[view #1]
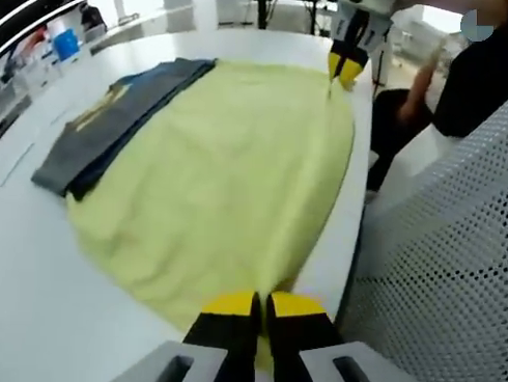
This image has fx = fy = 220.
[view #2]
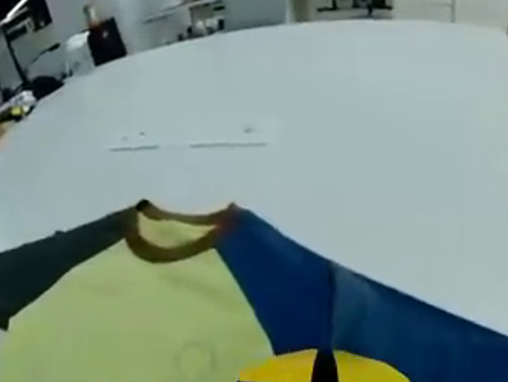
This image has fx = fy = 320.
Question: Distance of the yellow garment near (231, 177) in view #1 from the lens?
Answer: Approx. 173 mm.

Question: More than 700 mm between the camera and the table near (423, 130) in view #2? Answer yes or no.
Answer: No.

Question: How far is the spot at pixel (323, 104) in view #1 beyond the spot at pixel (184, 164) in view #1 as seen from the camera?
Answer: Approx. 52 mm.

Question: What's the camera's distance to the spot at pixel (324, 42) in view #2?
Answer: Approx. 669 mm.

